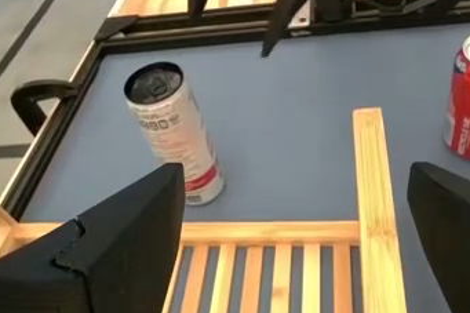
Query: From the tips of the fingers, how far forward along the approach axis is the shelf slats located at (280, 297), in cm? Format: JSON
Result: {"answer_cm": 20.9}
